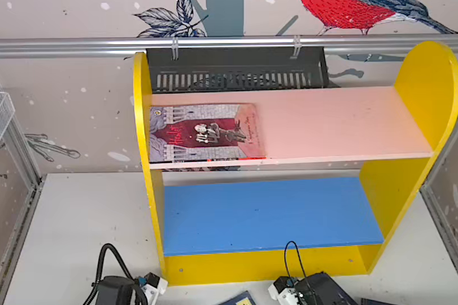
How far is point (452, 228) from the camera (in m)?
1.146
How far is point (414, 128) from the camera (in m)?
0.752
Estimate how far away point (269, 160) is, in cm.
69.6
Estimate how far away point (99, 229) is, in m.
1.105
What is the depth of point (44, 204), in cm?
118.3
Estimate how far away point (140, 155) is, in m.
0.665
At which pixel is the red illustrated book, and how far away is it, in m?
(179, 133), 0.721 m
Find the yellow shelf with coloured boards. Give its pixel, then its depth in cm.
(340, 167), 125.6 cm
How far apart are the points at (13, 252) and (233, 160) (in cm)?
74.4
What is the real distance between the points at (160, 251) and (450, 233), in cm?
82.6
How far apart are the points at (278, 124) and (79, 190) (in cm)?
69.4
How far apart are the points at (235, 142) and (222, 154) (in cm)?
3.8
